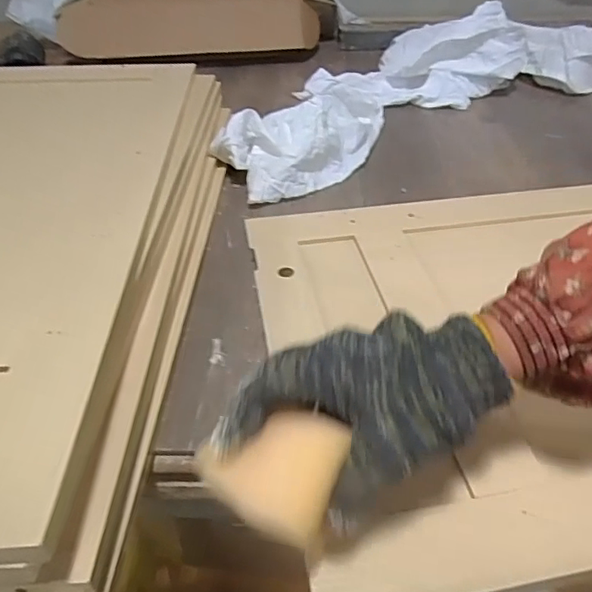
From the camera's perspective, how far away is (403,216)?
22.71 inches

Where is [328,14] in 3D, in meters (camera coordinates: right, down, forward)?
(0.067, -0.573, 1.085)

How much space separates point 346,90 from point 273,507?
2.127 ft

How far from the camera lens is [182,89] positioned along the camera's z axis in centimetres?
71.2

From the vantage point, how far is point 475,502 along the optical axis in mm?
333

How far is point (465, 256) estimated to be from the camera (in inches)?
21.26

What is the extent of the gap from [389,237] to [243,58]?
606mm

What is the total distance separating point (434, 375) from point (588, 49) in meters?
0.890

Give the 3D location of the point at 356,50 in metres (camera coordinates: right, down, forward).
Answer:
(0.123, -0.500, 1.088)

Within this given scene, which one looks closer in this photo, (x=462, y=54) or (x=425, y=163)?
(x=425, y=163)

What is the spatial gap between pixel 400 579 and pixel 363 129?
22.07 inches

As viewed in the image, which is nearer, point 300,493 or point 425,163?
point 300,493

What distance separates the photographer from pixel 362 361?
0.904 ft

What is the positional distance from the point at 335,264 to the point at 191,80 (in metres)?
0.362

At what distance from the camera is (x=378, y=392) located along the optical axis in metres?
0.271

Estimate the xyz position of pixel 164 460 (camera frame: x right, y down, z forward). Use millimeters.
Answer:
(-90, 113, 389)

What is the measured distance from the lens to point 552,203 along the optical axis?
59.7 centimetres

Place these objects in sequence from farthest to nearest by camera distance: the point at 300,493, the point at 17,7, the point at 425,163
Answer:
the point at 17,7 → the point at 425,163 → the point at 300,493

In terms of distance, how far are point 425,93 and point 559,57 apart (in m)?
0.259

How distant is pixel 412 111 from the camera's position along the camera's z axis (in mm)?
833

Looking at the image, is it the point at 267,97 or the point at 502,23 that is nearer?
the point at 502,23

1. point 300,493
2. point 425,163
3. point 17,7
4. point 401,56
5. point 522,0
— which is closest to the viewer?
point 300,493

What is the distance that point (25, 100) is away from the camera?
2.309 feet
